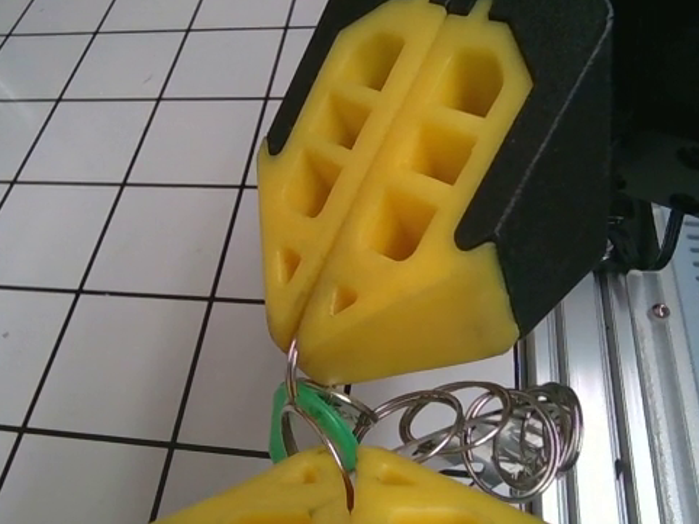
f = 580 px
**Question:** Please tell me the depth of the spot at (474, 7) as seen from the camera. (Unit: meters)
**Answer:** 0.091

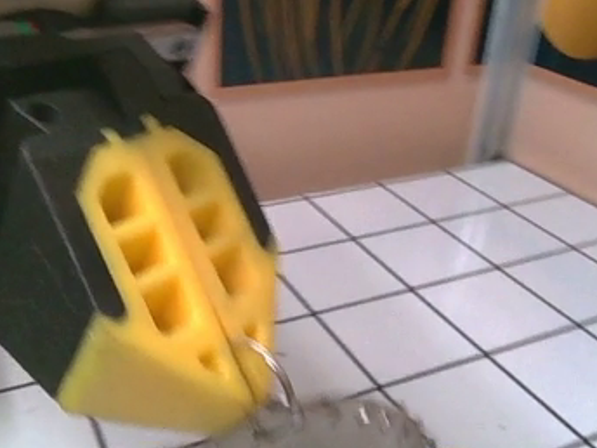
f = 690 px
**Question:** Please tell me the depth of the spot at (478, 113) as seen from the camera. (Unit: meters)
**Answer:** 0.951

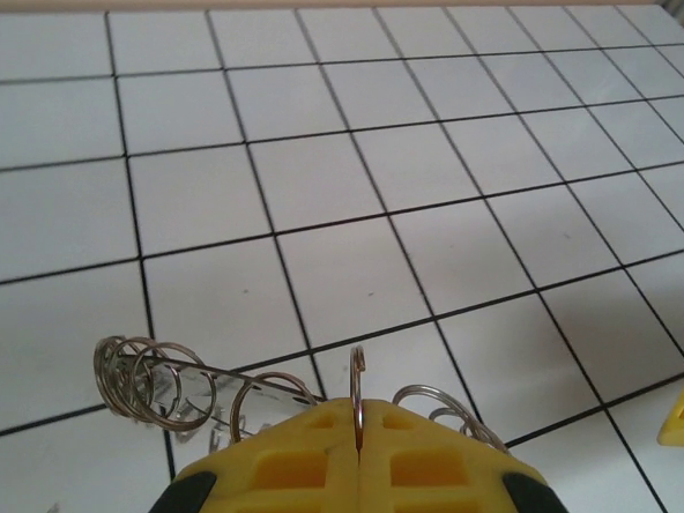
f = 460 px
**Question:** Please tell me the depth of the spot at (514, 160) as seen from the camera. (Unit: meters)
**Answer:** 0.459

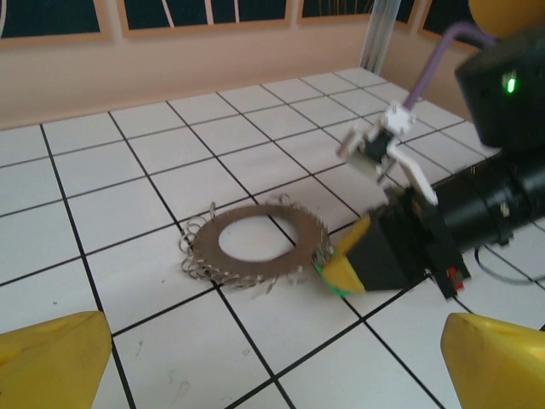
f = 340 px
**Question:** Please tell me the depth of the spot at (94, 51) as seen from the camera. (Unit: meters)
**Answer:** 0.528

